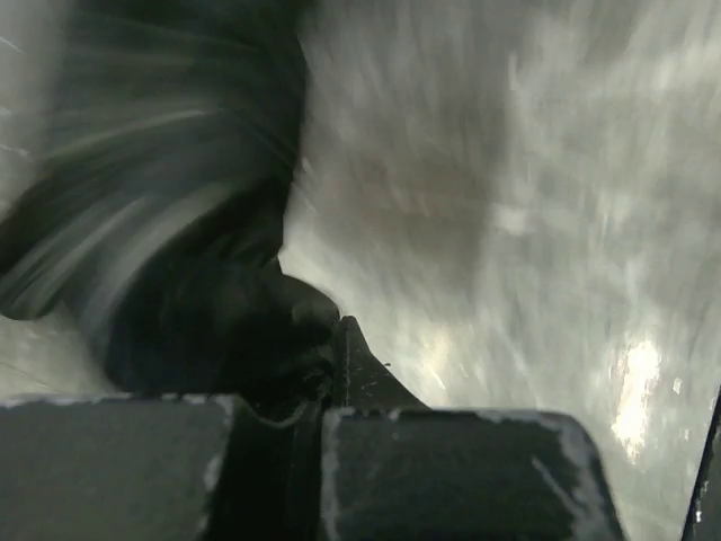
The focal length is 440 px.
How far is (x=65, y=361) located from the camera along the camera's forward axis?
41.5cm

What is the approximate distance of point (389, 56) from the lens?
11.75 inches

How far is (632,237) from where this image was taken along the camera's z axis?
0.24m

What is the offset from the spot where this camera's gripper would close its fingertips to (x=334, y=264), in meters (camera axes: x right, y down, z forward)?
(-0.012, -0.024, 0.161)

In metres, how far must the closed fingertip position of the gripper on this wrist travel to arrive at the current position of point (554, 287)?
0.16

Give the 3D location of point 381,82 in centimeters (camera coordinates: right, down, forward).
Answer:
(1.5, -13.0, 30.0)

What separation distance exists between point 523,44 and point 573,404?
21.5 cm

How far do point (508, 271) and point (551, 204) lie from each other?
46mm

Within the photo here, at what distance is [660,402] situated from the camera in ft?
0.77

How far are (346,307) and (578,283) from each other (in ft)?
0.48

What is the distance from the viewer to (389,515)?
1.15 inches

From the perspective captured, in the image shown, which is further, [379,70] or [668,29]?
[379,70]

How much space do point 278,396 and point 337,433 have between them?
2.02 inches

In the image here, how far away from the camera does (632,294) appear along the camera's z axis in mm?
240

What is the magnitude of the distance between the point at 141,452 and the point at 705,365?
27.8 cm

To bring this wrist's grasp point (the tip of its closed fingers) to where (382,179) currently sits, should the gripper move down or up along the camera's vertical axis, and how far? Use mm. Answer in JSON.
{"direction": "up", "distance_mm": 81}

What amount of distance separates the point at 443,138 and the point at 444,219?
0.05m

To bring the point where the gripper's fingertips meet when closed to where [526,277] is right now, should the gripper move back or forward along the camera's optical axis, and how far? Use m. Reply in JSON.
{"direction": "forward", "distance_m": 0.112}

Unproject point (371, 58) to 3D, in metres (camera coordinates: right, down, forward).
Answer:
(0.008, -0.149, 0.303)

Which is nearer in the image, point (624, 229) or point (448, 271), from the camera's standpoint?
point (624, 229)

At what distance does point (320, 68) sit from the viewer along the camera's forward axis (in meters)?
0.32

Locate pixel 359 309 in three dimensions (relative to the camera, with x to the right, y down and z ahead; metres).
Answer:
(0.001, 0.025, 0.302)

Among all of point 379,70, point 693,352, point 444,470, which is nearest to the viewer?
point 444,470

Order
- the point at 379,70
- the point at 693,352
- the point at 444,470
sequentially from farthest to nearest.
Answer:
the point at 379,70 → the point at 693,352 → the point at 444,470

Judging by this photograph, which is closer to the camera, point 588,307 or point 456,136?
point 588,307

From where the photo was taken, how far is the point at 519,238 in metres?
0.26

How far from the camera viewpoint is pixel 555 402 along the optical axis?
25.3 cm
